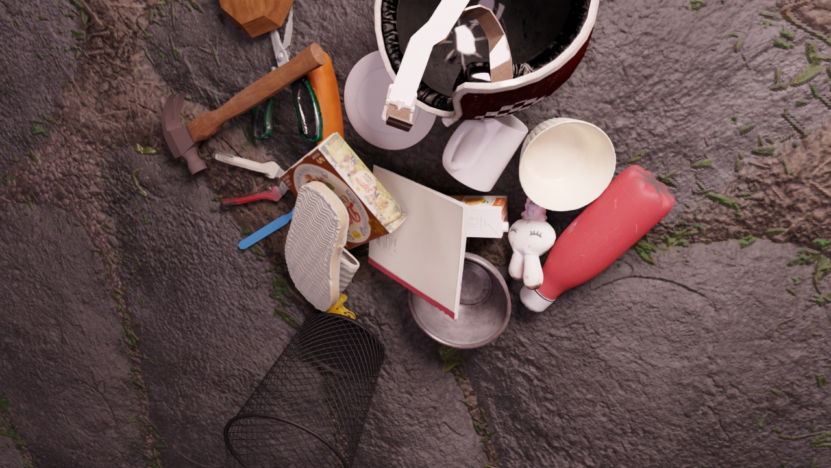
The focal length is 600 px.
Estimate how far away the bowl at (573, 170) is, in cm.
73.4
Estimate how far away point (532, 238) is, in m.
0.775
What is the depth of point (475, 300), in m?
0.815
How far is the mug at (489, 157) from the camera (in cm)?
74.7
